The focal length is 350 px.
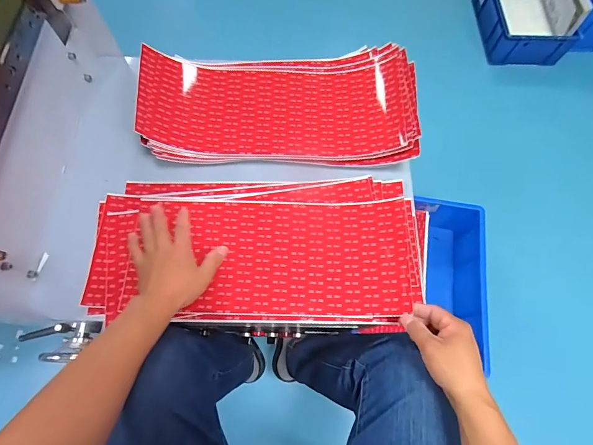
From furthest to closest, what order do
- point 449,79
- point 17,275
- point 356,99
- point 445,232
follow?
point 449,79 → point 445,232 → point 356,99 → point 17,275

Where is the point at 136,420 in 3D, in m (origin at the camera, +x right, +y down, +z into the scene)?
(-0.183, 0.227, 0.399)

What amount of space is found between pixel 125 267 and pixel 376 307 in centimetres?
38.0

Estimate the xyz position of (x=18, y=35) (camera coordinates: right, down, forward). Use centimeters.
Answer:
(-37.3, -25.2, 47.0)

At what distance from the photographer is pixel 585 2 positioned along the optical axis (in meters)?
1.232

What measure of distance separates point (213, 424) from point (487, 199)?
76.59 inches

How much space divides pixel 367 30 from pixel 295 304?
164.7 centimetres

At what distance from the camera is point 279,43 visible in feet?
5.583

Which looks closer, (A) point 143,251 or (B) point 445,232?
(A) point 143,251

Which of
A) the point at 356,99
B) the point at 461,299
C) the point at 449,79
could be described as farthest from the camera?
the point at 449,79

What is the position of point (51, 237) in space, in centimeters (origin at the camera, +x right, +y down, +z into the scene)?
(-40.8, 2.5, 58.3)

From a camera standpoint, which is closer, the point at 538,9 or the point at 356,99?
the point at 356,99

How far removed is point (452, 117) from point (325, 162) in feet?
4.400

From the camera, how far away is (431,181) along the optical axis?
177.9cm

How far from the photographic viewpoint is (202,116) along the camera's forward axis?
58.9 centimetres

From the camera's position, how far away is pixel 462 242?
1.155 meters

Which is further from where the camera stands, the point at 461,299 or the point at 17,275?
the point at 461,299

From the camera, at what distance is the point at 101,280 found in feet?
1.699

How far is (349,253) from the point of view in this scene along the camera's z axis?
53.9 centimetres

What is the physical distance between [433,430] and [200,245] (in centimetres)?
40.5

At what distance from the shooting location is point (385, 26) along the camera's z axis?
5.517ft

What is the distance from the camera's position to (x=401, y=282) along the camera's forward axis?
496mm

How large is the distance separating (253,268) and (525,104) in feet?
5.526
